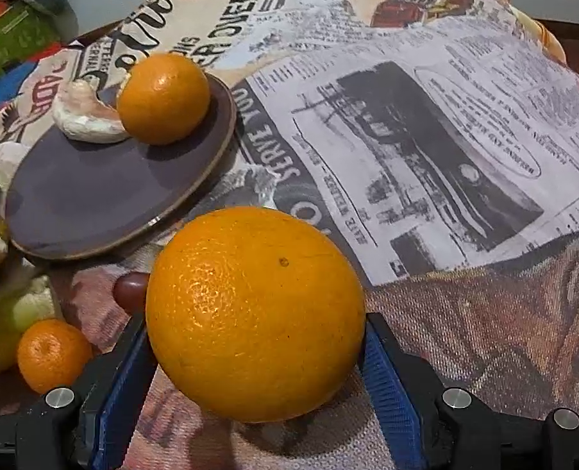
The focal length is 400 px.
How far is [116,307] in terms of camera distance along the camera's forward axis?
0.189 m

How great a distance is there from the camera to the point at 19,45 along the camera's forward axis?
4.001 feet

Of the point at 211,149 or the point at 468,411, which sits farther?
the point at 211,149

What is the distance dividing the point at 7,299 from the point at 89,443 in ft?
0.472

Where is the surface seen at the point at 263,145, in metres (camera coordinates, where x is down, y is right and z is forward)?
(-0.057, -0.016, 0.248)

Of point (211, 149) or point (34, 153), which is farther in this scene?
point (34, 153)

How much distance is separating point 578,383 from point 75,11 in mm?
1962

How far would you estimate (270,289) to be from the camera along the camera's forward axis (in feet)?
0.308

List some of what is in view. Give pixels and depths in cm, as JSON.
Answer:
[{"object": "small orange fruit", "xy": [52, 356], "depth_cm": 14.5}, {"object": "worktop", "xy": [491, 184], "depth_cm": 20.9}, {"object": "big orange", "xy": [255, 314], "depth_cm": 9.0}]

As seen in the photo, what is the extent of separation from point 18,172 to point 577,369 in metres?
0.400

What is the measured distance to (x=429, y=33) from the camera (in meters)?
0.318

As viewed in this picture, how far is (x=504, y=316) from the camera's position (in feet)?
0.530

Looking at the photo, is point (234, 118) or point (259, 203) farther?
point (234, 118)

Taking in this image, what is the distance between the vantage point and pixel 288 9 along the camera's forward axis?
42.6cm

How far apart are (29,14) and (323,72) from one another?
5.567 feet

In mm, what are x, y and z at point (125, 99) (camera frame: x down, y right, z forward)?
(-91, -108, 238)

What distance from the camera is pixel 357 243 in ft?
0.628

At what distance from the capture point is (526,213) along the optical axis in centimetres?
19.2
